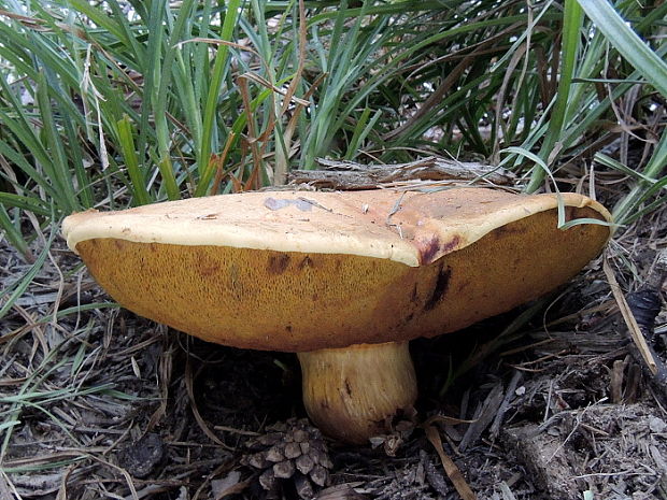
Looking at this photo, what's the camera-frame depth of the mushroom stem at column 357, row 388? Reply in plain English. It's 12.2 inches away.
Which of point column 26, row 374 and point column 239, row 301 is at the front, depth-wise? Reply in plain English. Point column 239, row 301 is the nearer one.
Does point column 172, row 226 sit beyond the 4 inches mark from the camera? Yep.
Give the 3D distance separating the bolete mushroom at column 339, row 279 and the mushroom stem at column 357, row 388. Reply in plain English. I'd say 3.0 inches.
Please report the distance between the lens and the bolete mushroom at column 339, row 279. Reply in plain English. It's 9.6 inches away.
